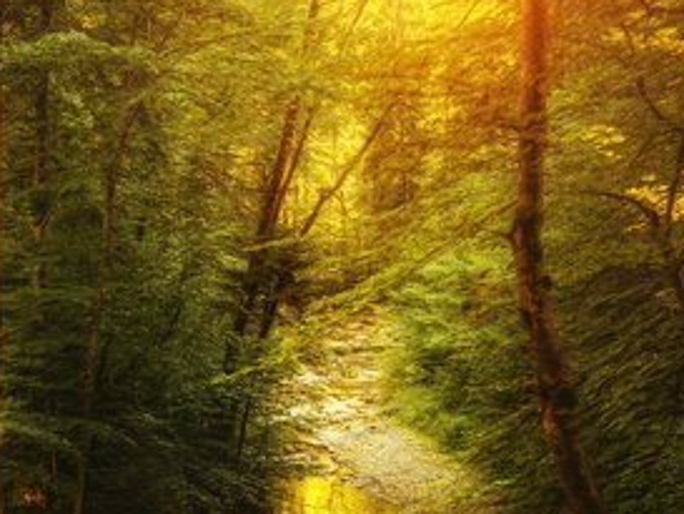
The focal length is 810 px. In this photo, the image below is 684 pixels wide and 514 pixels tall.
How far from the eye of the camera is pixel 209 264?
12361 mm

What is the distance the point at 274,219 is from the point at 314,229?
0.77 m

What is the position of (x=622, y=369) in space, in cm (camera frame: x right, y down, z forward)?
(178, 73, 524)

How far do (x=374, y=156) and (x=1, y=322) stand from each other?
636cm

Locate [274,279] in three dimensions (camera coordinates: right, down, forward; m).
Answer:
(-1.24, 0.43, 14.55)

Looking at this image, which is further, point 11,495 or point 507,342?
point 11,495

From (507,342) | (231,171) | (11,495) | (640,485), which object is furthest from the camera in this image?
(231,171)

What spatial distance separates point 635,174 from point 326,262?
2595 millimetres

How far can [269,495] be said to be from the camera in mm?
13996

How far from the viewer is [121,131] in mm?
10549

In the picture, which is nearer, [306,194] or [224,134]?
[224,134]

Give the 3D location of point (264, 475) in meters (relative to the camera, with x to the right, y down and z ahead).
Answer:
(-1.41, 3.92, 14.15)

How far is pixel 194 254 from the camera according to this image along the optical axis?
40.0 ft

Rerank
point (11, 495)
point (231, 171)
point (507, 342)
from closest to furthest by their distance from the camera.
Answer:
point (507, 342) → point (11, 495) → point (231, 171)

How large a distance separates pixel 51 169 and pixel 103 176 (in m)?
1.29

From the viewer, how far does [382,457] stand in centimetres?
2096

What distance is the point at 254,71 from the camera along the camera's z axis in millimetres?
11549

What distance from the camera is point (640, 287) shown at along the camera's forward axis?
6.04m

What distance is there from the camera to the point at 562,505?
516 cm

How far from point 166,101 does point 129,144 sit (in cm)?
91

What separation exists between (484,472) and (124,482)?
20.3ft

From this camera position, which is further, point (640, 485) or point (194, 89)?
point (194, 89)

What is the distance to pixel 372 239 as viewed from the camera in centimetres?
588
